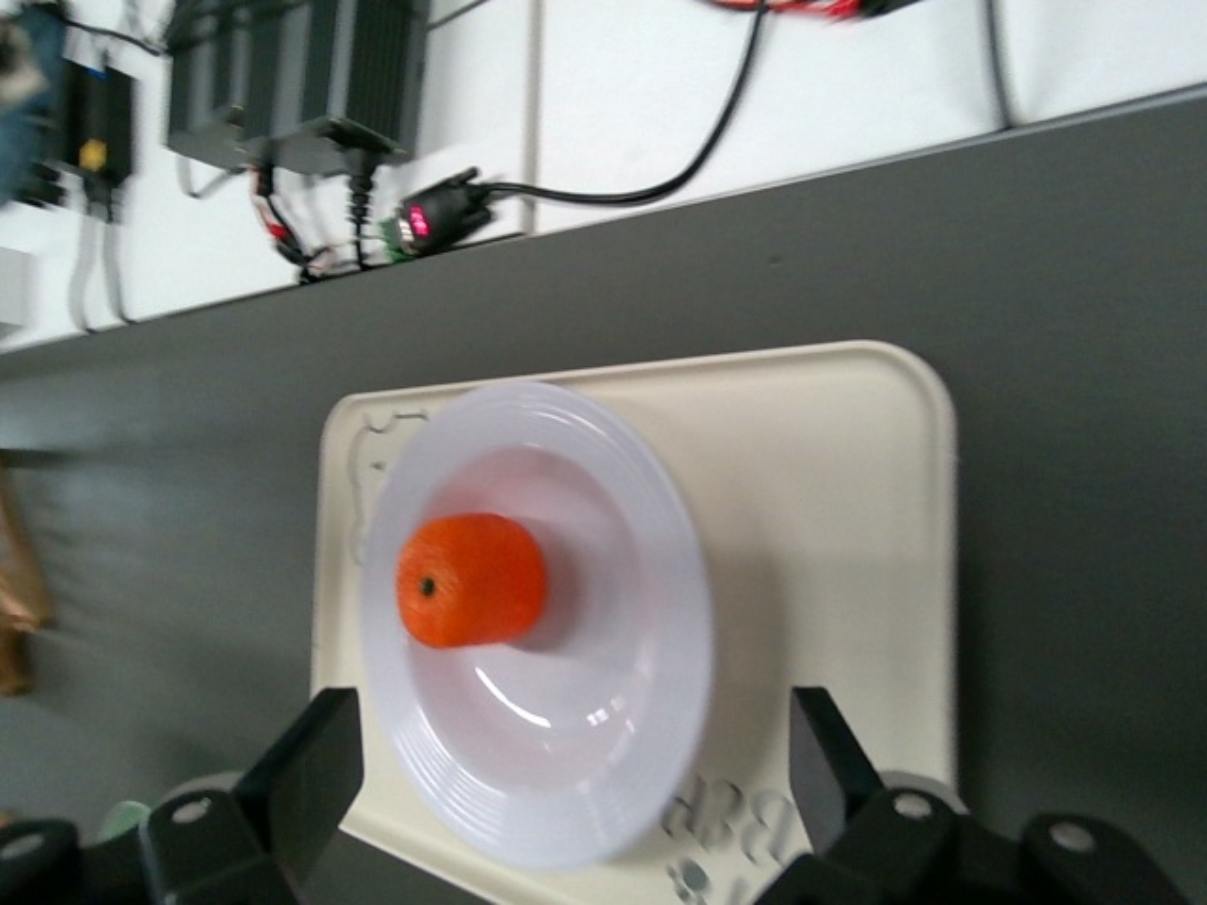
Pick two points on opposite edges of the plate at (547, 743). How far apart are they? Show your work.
Real size ≈ 22.5 cm
Edge pixels: (536, 383), (536, 866)
Size in pixels = 866 − 383 = 483 px
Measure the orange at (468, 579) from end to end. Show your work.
Real size ≈ 7.1 cm
Edge pixels: (397, 587), (543, 571)
Size in pixels = √((543 − 397)² + (587 − 571)²) = 147 px
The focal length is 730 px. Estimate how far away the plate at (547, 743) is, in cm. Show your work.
Depth = focal length × real size ÷ size in pixels = 730 × 22.5 ÷ 483 = 34.0 cm
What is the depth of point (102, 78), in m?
0.727
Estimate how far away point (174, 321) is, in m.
0.641
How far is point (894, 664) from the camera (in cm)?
27.4
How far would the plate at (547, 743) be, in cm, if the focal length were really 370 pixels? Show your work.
Depth = focal length × real size ÷ size in pixels = 370 × 22.5 ÷ 483 = 17.2 cm
